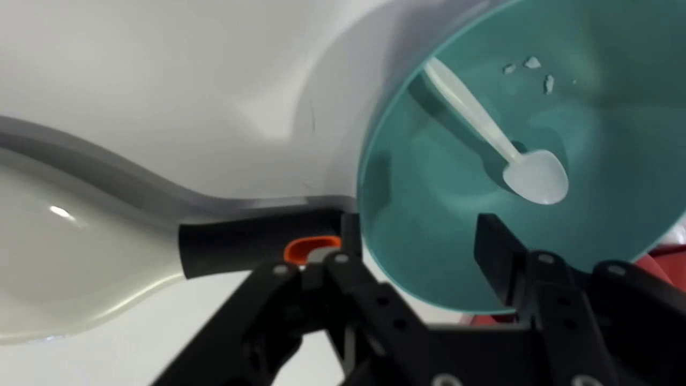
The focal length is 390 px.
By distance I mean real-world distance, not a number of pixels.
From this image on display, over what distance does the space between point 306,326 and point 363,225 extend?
7.8cm

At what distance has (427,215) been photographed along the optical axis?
0.234 metres

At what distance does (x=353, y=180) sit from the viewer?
0.241 meters

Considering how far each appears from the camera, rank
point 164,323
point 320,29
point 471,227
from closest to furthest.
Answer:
1. point 320,29
2. point 471,227
3. point 164,323

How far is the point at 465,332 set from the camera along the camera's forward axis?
0.095 meters

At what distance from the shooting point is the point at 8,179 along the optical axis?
0.616 ft

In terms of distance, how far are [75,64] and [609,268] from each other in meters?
0.232

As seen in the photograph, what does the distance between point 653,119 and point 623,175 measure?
0.033 meters

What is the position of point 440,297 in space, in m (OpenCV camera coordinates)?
(0.052, 0.056, 0.216)

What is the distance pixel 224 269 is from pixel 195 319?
3.40 inches

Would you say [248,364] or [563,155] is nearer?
[248,364]

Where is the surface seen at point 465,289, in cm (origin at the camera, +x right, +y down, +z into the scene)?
(6.8, 5.3, 22.3)

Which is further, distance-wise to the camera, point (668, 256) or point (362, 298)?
point (668, 256)

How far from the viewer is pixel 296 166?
0.756 ft

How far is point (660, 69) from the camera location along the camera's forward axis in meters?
0.185

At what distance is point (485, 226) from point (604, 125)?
0.117 m

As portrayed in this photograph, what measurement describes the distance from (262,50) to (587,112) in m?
0.177

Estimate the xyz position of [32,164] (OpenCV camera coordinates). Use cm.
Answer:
(-15.3, -1.5, 19.2)

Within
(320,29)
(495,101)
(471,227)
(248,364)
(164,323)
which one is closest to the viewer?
(248,364)

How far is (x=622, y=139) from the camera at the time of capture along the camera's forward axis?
21.4 centimetres

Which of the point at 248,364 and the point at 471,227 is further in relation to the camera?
the point at 471,227

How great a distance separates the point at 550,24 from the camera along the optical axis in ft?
0.615

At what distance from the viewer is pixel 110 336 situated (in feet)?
0.936
